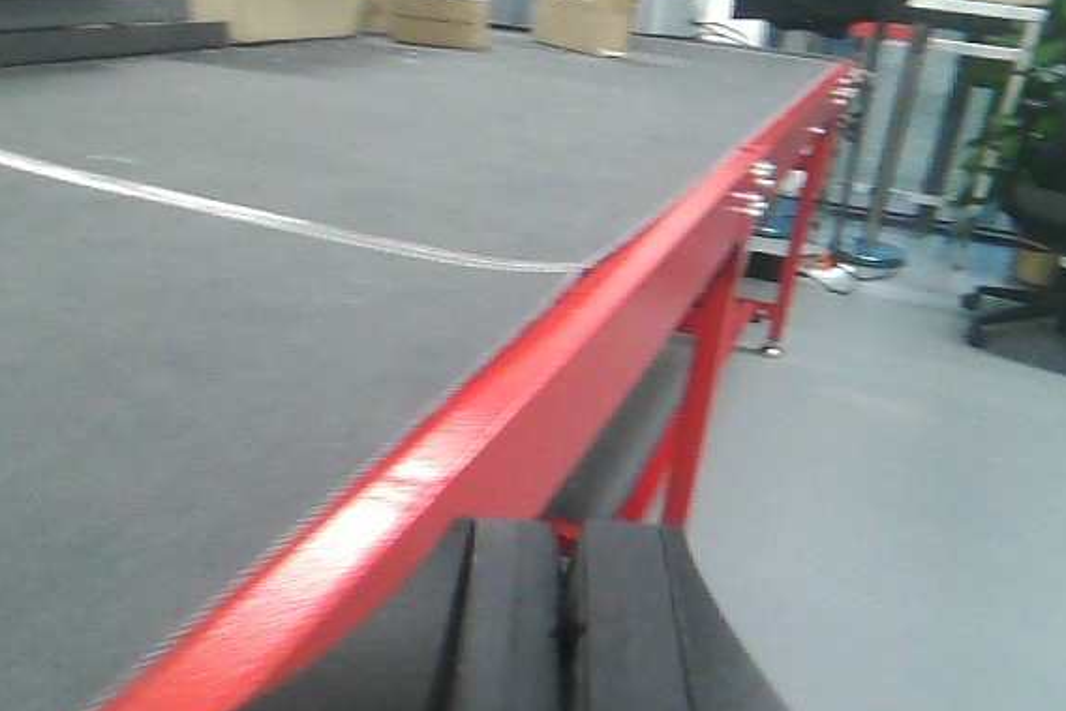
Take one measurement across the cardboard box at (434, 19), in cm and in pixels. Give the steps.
True span ≈ 20.6 cm
Opposite edges: (393, 16), (488, 23)
Span in the image = sqrt((488 - 393)^2 + (23 - 16)^2) = 95 px
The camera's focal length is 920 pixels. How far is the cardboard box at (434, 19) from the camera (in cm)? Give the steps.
Distance from the camera = focal length * true span / span in the image = 920 * 20.6 / 95 = 199.5 cm
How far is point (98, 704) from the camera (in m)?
0.258
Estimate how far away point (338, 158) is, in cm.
93.9
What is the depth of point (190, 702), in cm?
25.9
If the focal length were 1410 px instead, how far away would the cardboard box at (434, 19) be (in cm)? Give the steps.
Distance from the camera = focal length * true span / span in the image = 1410 * 20.6 / 95 = 305.7 cm
